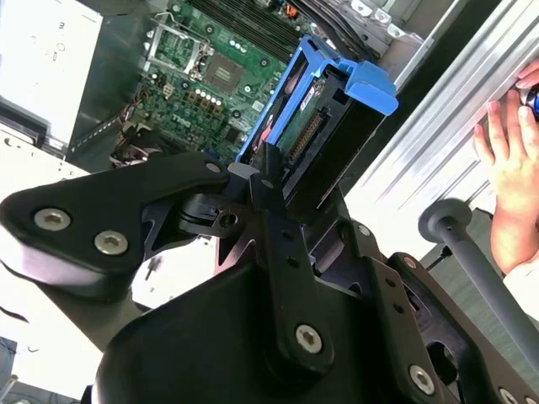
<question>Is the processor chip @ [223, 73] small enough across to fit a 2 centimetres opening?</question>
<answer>No</answer>
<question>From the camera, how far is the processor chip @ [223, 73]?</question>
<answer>41.8 centimetres</answer>
